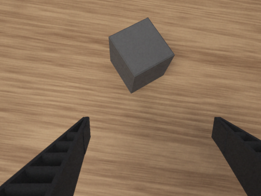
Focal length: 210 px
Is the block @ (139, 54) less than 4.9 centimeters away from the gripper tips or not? Nope.
